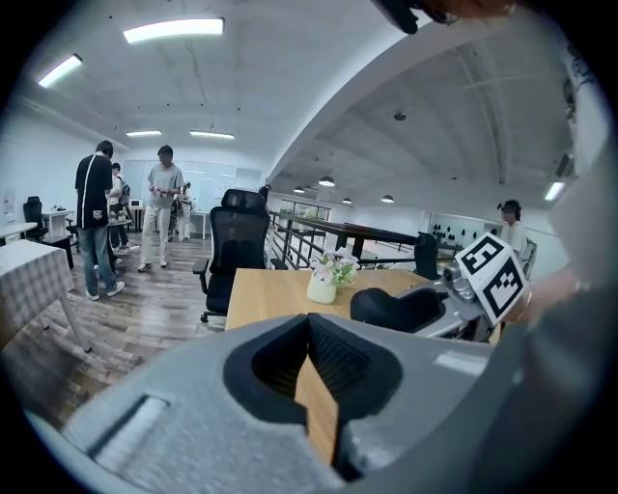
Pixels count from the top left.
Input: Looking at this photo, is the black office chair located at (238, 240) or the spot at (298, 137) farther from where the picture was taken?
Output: spot at (298, 137)
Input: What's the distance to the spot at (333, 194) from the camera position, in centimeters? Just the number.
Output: 659.6
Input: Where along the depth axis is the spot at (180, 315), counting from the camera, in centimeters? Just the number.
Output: 107.3
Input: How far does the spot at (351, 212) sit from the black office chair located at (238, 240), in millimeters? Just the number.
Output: 6310
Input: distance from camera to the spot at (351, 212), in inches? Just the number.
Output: 265.1
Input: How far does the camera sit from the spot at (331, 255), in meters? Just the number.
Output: 0.552
